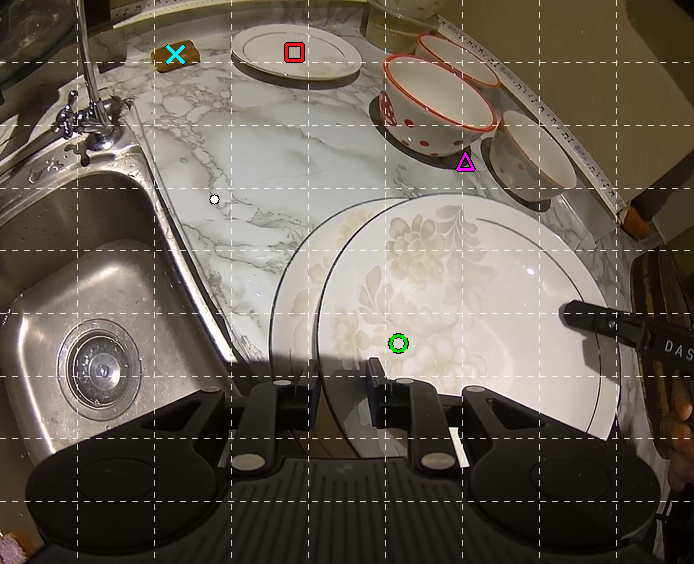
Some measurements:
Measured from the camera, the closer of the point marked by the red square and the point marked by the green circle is the point marked by the green circle.
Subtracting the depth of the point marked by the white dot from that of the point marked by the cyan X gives 3.7 cm.
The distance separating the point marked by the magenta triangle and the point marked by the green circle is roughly 24.2 cm.
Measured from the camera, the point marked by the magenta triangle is 31.7 cm away.
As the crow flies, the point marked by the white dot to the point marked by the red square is 24.8 cm.
